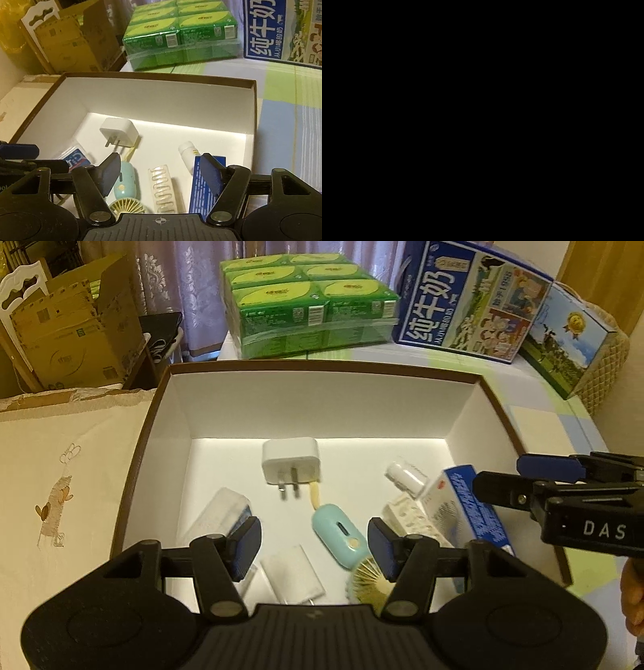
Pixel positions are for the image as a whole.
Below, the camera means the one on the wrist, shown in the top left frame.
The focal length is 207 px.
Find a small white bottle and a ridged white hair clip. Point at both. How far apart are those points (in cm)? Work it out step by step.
Small white bottle: pixel (187, 155), depth: about 30.5 cm
Ridged white hair clip: pixel (164, 190), depth: about 24.8 cm
Gap across the image: about 4.8 cm
Depth gap = 30.5 - 24.8 = 5.7 cm
Total distance = sqrt(gap across the image^2 + depth gap^2) = sqrt(4.8^2 + 5.7^2) = 7.5 cm
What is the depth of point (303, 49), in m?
0.372
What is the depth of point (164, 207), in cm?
23.1
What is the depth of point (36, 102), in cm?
105.3
